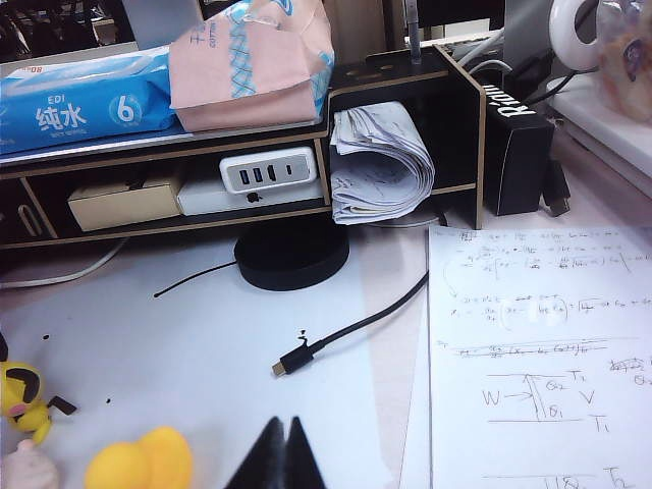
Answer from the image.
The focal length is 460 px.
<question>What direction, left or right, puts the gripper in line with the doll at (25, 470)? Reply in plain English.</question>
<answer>Horizontally, the doll at (25, 470) is offset from the gripper to the left.</answer>
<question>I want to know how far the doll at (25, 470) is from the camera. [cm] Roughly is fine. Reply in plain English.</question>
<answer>Along the camera's viewing axis, the doll at (25, 470) is 23 cm out.</answer>
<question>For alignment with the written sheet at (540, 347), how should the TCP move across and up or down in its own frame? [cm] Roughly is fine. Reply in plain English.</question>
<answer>The alignment correction needed for the written sheet at (540, 347) in the gripper's frame is 13 cm right and 12 cm down.</answer>
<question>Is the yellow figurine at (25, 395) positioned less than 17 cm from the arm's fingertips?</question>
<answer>no</answer>
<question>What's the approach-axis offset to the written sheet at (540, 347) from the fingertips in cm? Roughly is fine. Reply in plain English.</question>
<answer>The axial distance from the jaws to the written sheet at (540, 347) is 15 cm.</answer>
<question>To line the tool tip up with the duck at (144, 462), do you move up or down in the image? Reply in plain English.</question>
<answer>To line up on the duck at (144, 462), the camera view shows the gripper should go down.</answer>
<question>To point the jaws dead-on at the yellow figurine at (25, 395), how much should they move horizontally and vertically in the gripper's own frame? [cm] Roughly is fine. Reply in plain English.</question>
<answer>In the gripper's own frame, pointing the fingers straight at the yellow figurine at (25, 395) calls for a shift of 16 cm left and 12 cm down.</answer>
